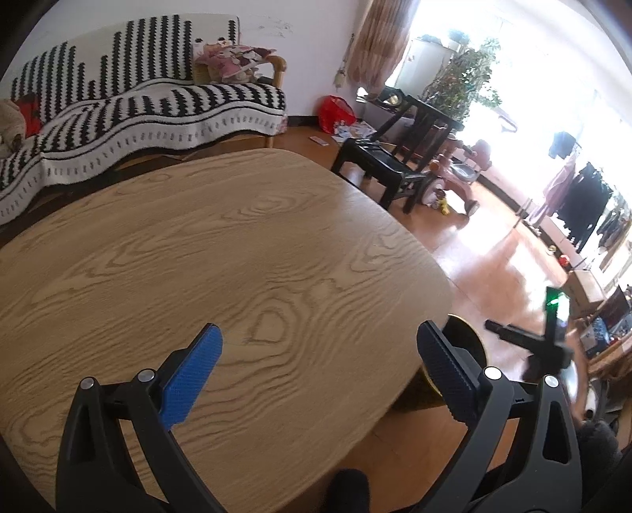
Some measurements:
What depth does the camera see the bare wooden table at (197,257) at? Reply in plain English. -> The estimated depth of the bare wooden table at (197,257) from the camera is 279 mm.
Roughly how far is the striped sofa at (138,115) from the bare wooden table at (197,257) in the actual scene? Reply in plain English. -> Going straight from the striped sofa at (138,115) to the bare wooden table at (197,257) covers 733 mm.
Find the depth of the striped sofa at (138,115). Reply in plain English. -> The camera sees the striped sofa at (138,115) at a depth of 561 mm.
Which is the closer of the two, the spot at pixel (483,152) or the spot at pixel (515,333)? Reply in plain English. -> Between the spot at pixel (515,333) and the spot at pixel (483,152), the nearer to the camera turns out to be the spot at pixel (515,333).
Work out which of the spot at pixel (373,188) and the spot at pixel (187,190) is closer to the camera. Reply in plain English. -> Comparing how far the spot at pixel (373,188) and the spot at pixel (187,190) are from the camera, the nearer is the spot at pixel (187,190).
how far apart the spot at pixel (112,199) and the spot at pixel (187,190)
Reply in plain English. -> Going straight from the spot at pixel (112,199) to the spot at pixel (187,190) covers 149 mm.
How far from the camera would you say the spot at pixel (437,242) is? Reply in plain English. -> Seen from the camera, the spot at pixel (437,242) lies at a depth of 1240 mm.
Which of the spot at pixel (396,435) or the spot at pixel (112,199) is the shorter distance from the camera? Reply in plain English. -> In the depth comparison of the spot at pixel (396,435) and the spot at pixel (112,199), the closer one is the spot at pixel (112,199).
